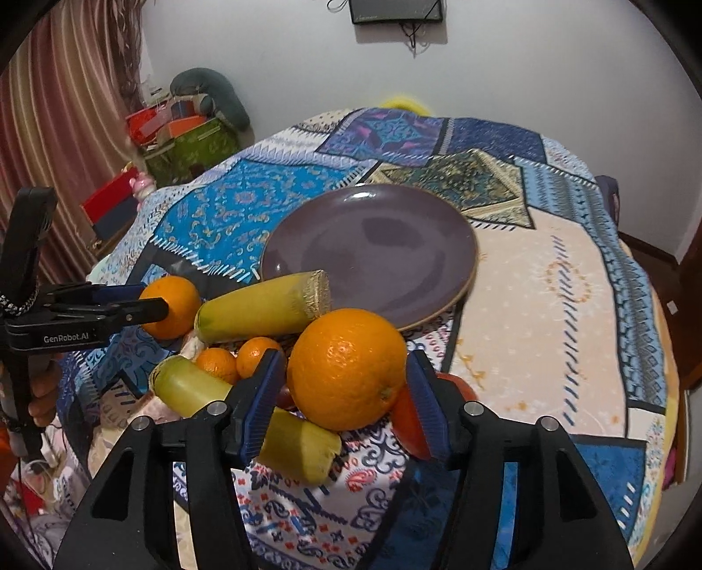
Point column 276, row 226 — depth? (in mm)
268 mm
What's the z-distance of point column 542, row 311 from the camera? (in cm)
17.8 cm
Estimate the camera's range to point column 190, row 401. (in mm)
116 mm
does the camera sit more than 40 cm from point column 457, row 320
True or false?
False
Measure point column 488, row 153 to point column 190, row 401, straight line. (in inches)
19.1 in
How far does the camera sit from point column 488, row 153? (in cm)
35.4 cm
